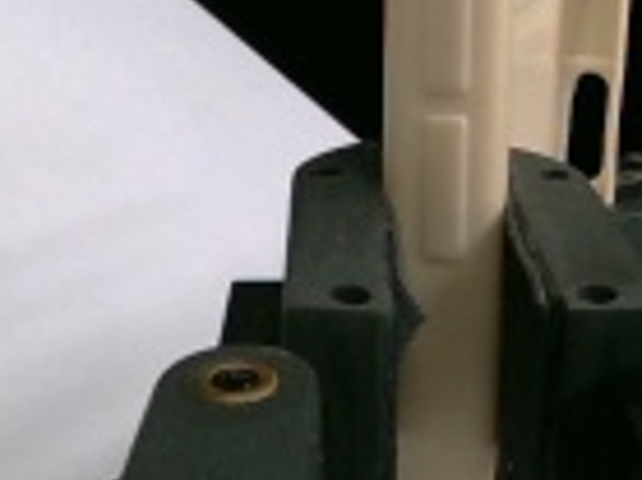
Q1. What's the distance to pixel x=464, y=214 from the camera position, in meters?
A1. Approximately 0.10 m.

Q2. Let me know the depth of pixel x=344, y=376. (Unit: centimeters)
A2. Approximately 8 cm.

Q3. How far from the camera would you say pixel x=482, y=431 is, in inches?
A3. Approximately 4 in.

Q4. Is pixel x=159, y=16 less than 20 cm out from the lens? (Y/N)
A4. N.

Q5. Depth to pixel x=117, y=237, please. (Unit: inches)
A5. Approximately 15 in.

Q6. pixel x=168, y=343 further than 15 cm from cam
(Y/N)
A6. Y.

